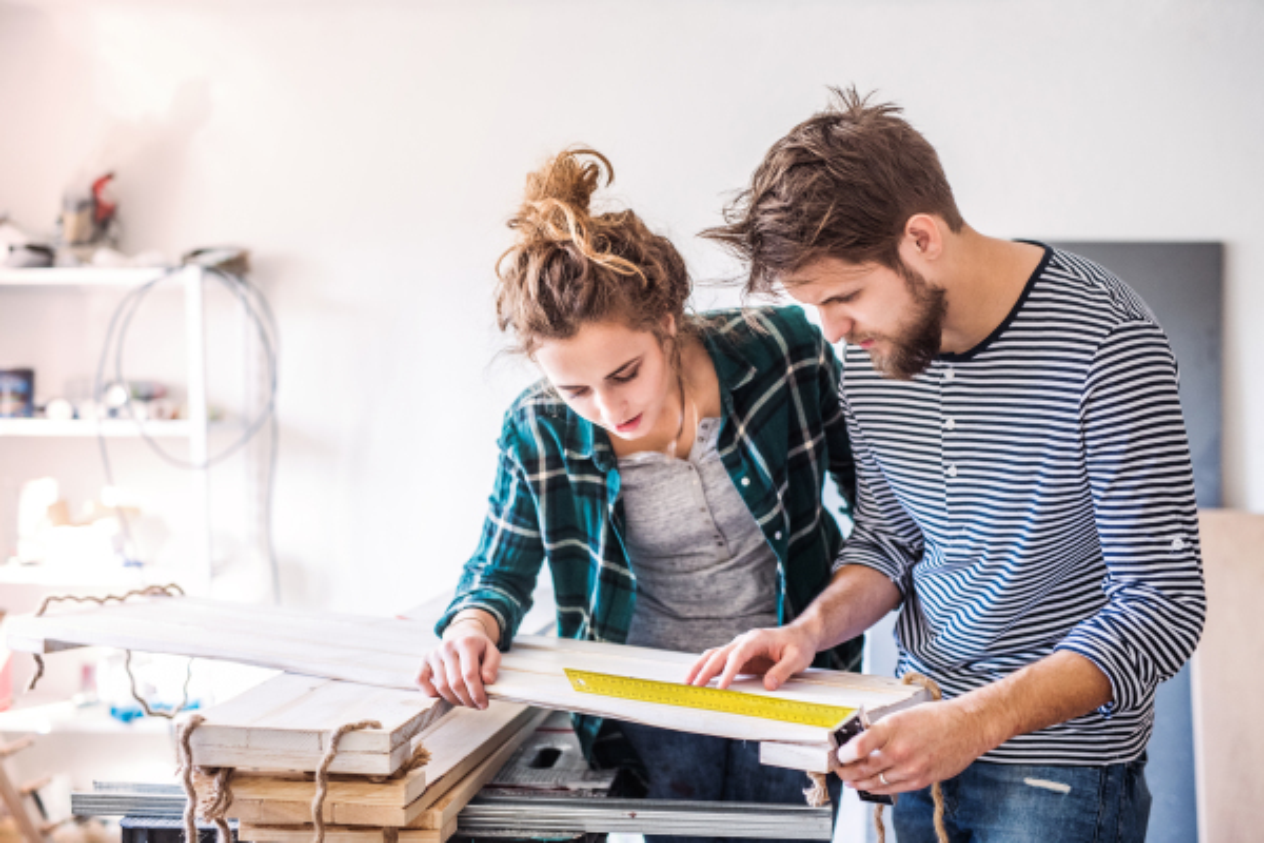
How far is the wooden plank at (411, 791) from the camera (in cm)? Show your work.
Opposite edges: (227, 813), (544, 717)
True size ≈ 36.1 cm
Size in pixels = √((544 - 227)² + (813 - 717)²) = 331 px
Focal length ≈ 1000 px
Depth = focal length × true size / size in pixels = 1000 × 36.1 / 331 = 109.1 cm
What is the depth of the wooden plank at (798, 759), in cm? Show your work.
Opposite edges: (759, 757), (836, 758)
True size ≈ 7.4 cm
Size in pixels = √((836 - 759)² + (758 - 757)²) = 77 px
Depth = focal length × true size / size in pixels = 1000 × 7.4 / 77 = 96.1 cm
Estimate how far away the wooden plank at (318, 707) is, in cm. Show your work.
Opposite edges: (202, 712), (432, 723)
True size ≈ 24.5 cm
Size in pixels = √((432 - 202)² + (723 - 712)²) = 230 px
Depth = focal length × true size / size in pixels = 1000 × 24.5 / 230 = 106.5 cm
